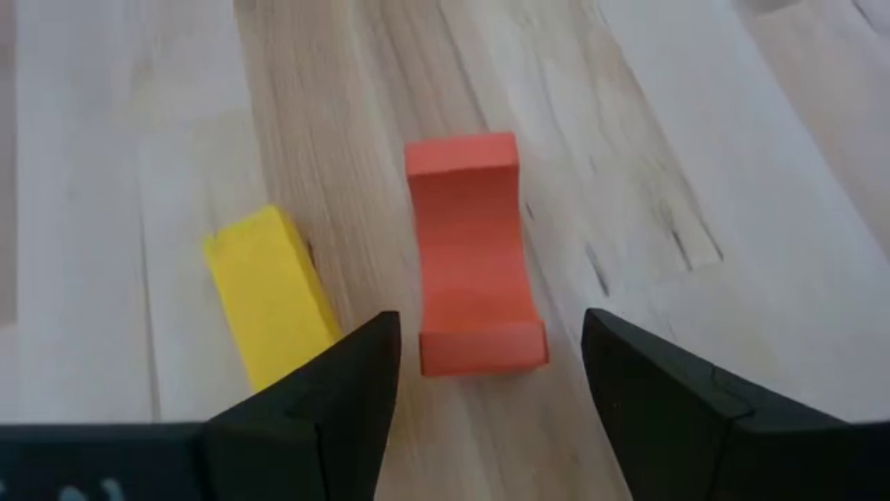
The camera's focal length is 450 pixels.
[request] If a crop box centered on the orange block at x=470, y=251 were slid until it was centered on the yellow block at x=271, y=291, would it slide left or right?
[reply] Left
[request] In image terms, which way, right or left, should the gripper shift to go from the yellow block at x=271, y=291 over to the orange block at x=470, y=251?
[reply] Right
